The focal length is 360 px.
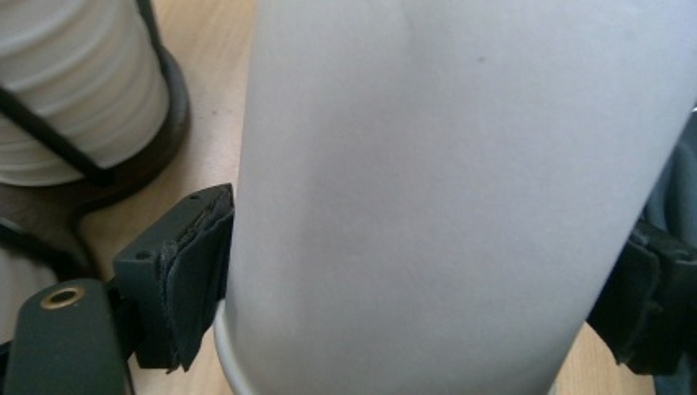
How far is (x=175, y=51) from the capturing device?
0.652 feet

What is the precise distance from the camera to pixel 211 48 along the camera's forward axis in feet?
0.670

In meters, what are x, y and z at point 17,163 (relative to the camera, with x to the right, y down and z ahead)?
(-0.123, -0.013, 0.131)

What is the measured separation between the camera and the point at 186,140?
181 millimetres

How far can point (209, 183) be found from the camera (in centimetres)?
17.5

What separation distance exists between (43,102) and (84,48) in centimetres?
2.1

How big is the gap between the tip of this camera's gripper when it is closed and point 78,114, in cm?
10.8

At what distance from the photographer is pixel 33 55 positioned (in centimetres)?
9.8

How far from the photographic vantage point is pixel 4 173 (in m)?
0.137

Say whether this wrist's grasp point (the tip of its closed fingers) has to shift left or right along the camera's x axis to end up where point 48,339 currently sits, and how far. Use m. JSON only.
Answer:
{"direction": "left", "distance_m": 0.053}

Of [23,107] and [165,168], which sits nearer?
[23,107]

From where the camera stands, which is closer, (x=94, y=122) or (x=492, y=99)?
(x=492, y=99)

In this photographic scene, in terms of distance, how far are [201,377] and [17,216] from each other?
9.8cm

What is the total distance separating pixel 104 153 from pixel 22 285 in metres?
0.056

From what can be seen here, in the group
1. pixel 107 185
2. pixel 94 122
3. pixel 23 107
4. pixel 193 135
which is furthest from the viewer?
pixel 193 135

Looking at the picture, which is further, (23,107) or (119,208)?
(119,208)

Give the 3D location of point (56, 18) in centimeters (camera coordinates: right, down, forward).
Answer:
(-8.0, -4.9, 9.8)

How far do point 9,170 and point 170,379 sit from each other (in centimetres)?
10.1

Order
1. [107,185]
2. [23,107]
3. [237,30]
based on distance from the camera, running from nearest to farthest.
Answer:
1. [23,107]
2. [107,185]
3. [237,30]

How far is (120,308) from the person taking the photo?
60 mm

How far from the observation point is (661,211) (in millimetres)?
219

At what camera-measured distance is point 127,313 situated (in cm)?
6.0

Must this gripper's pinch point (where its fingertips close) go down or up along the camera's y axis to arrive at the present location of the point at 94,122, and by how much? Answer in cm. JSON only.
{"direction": "up", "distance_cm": 3.0}

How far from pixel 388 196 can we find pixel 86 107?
0.411 feet

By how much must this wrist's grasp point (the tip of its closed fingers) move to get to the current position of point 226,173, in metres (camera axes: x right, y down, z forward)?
(-0.071, -0.014, 0.067)

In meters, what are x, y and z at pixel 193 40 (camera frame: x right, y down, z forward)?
(-0.089, -0.090, 0.204)

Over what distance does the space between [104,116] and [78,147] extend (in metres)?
0.015
